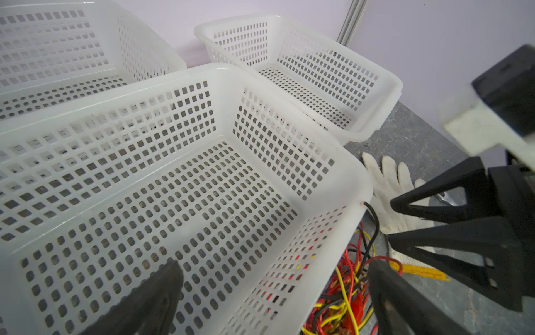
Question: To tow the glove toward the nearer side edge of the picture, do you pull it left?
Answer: No.

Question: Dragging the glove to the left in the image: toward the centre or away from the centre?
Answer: Toward the centre.

